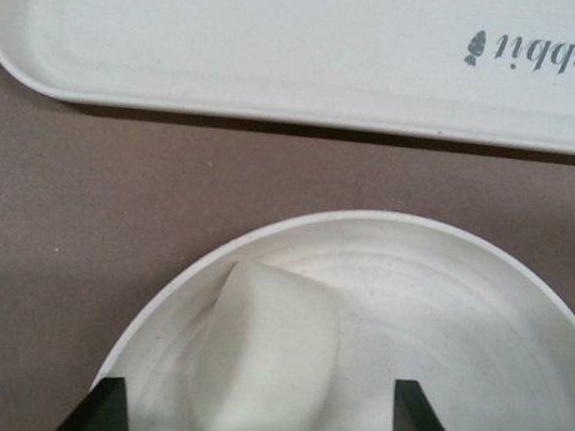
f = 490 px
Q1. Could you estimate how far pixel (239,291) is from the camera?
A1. ~15.4 centimetres.

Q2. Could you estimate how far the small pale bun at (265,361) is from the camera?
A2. ~13.8 centimetres.

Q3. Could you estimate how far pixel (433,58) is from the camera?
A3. ~20.2 centimetres.

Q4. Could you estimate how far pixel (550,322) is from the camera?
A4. ~17.8 centimetres.

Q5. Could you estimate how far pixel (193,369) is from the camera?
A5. ~17.3 centimetres.

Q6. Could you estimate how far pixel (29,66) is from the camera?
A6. ~17.9 centimetres.

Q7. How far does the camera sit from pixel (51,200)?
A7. ~18.0 centimetres.

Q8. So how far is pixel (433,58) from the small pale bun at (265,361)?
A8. ~14.2 centimetres.

